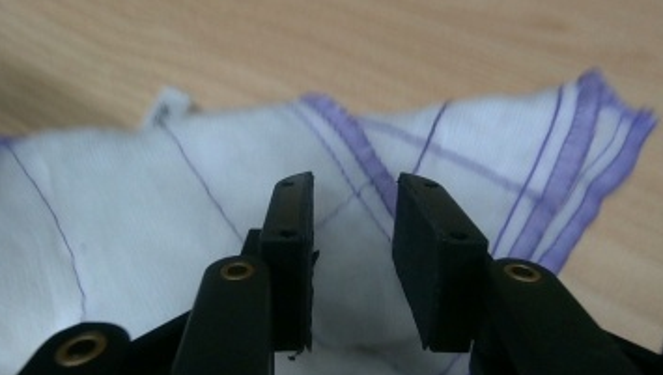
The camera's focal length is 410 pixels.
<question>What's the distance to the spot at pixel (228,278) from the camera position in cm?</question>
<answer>6.6</answer>
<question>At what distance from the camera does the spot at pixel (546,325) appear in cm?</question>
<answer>5.7</answer>
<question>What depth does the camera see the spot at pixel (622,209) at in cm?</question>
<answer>14.0</answer>
